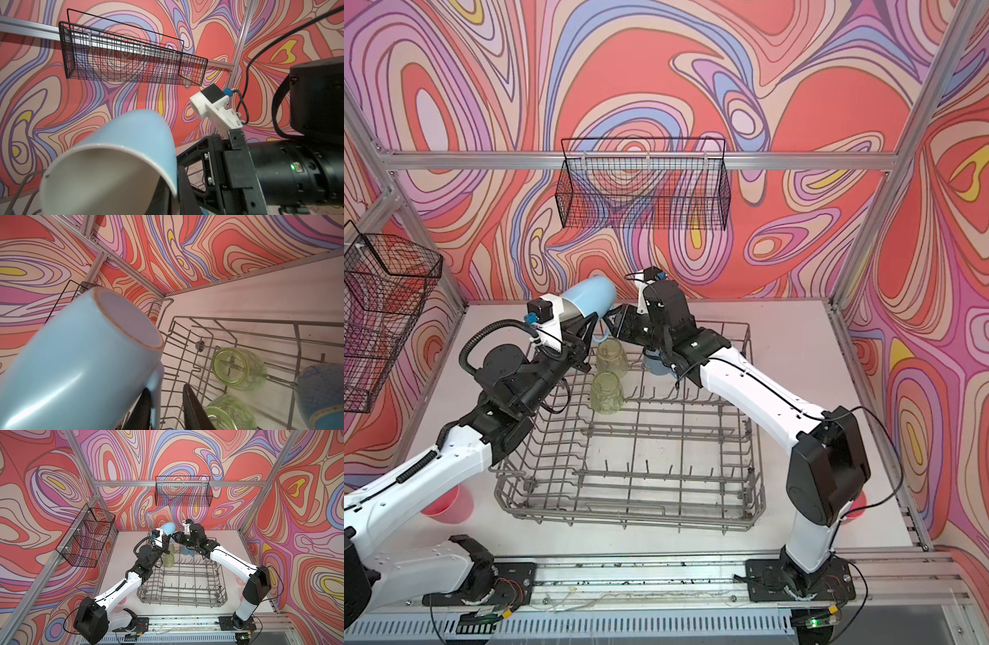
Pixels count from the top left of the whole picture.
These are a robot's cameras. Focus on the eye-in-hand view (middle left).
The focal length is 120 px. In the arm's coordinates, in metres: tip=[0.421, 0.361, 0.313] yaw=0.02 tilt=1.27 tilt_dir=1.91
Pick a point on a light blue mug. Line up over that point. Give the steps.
Light blue mug: pixel (74, 354)
Spot straight below the gripper: (163, 390)
Error right in the picture ~ 0.009 m (measured parallel to the ground, though from here the point appears left of the landing spot)
Error up in the picture ~ 0.005 m
Picture right, in the arm's axes = (cos(yaw), sin(yaw)) = (cos(0.02), sin(0.02)) = (1.000, 0.020)
Picture up, in the arm's axes = (-sin(yaw), cos(yaw)) = (-0.020, 1.000)
Move = error right * picture right + error up * picture up = 0.009 * (1.000, 0.020) + 0.005 * (-0.020, 1.000) = (0.009, 0.005) m
New position = tip + move = (0.421, 0.361) + (0.009, 0.005) = (0.430, 0.366) m
Length of the move = sqrt(0.009**2 + 0.005**2) = 0.010 m
Lined up before moving (within 0.02 m)? 0.010 < 0.02, so yes
